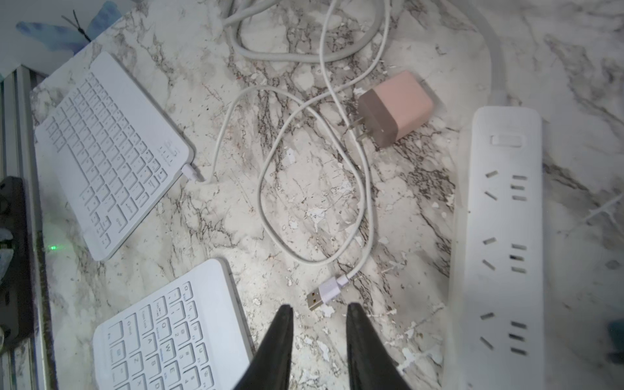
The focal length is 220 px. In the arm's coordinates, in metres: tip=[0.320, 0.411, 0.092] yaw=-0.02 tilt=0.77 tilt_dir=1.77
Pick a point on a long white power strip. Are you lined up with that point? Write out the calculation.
Long white power strip: at (495, 333)
Spot straight below the gripper: (334, 295)
Error right in the picture ≈ 0.094 m
Error up in the picture ≈ -0.014 m
Picture right, in the arm's axes = (cos(yaw), sin(yaw)) = (cos(-0.02), sin(-0.02)) = (1.000, -0.020)
Picture up, in the arm's axes = (-sin(yaw), cos(yaw)) = (0.020, 1.000)
Move = error right × picture right + error up × picture up = 0.094 × (1.000, -0.020) + (-0.014) × (0.020, 1.000) = (0.094, -0.016) m
New position = tip + move = (0.320, 0.411) + (0.094, -0.016) = (0.414, 0.395) m
Length of the move = √(0.094² + (-0.016)²) = 0.095 m
Lined up (within 0.02 m)? 0.095 ≥ 0.02, so no
